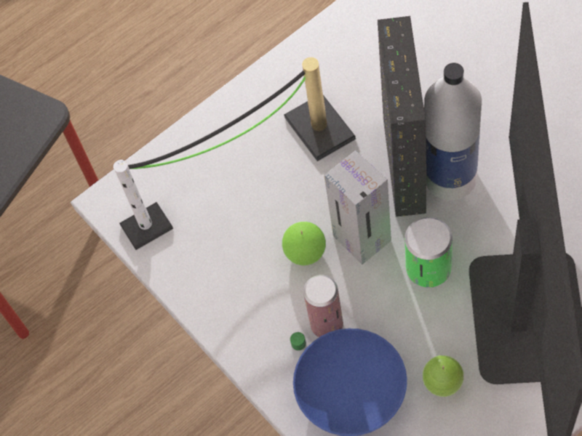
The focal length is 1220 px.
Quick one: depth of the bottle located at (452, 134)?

That's 186 centimeters.

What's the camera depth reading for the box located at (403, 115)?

The depth is 179 centimeters.

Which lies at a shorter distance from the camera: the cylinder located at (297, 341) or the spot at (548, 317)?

The spot at (548, 317) sits closer.

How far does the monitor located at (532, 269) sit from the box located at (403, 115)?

Estimated: 29 centimeters.

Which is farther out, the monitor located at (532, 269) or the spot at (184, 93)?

The spot at (184, 93).

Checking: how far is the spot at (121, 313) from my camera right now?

It's 298 centimeters away.

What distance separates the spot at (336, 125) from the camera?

Roughly 212 centimeters.

